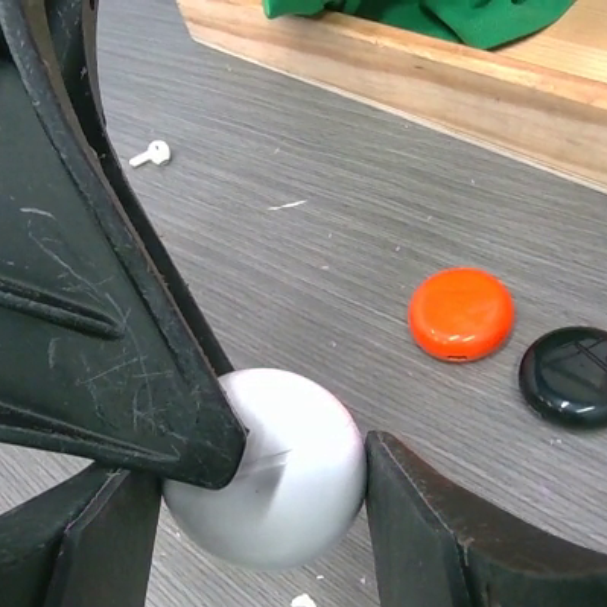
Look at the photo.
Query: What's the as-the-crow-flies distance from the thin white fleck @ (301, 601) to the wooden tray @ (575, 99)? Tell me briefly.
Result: Roughly 27.1 centimeters.
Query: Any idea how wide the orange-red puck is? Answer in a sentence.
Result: My estimate is 4.8 centimeters.
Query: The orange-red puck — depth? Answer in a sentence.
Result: I'd say 28.4 centimeters.
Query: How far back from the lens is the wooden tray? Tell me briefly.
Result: 29.0 centimeters or so.
